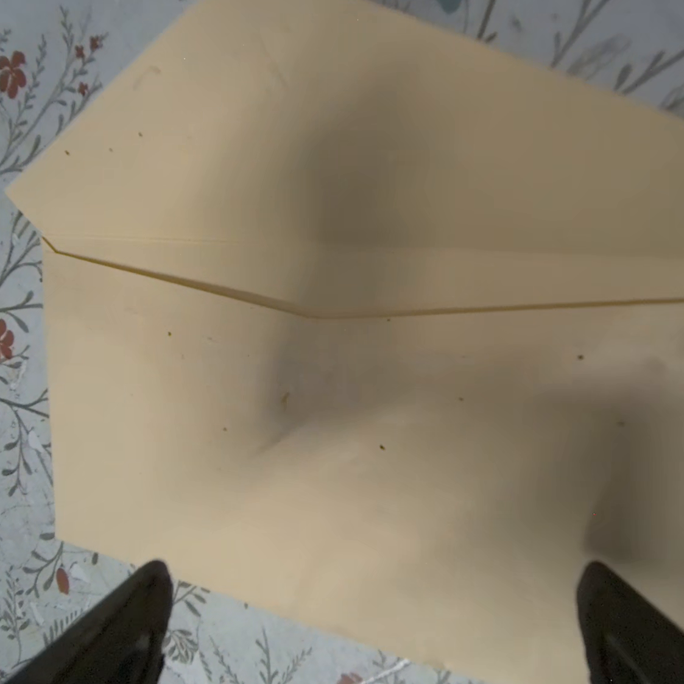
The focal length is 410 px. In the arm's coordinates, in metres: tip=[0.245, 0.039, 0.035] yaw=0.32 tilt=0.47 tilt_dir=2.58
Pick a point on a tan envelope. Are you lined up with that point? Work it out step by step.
Tan envelope: pixel (430, 299)
Going straight down, the gripper lands at: (398, 527)
Error right in the picture ≈ 0.010 m
Error up in the picture ≈ 0.061 m
Picture right, in the arm's axes = (cos(yaw), sin(yaw)) = (cos(0.32), sin(0.32)) = (0.949, 0.315)
Picture up, in the arm's axes = (-sin(yaw), cos(yaw)) = (-0.315, 0.949)
Move = error right × picture right + error up × picture up = 0.010 × (0.949, 0.315) + 0.061 × (-0.315, 0.949) = (-0.010, 0.061) m
Target = tip + move = (0.245, 0.039) + (-0.010, 0.061) = (0.235, 0.100) m
Distance to move = √((-0.010)² + 0.061²) = 0.062 m
Lined up (within 0.02 m)? 0.062 ≥ 0.02, so no
